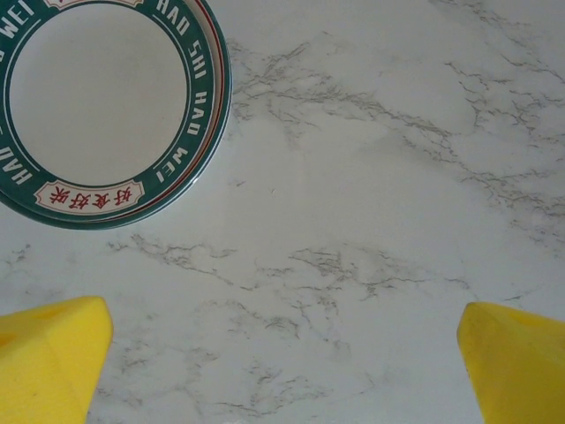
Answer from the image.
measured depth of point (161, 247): 261 millimetres.
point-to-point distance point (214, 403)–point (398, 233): 187 millimetres.
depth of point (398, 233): 255 millimetres.
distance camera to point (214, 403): 257 millimetres.
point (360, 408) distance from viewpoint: 252 millimetres.
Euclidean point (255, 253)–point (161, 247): 71 millimetres.
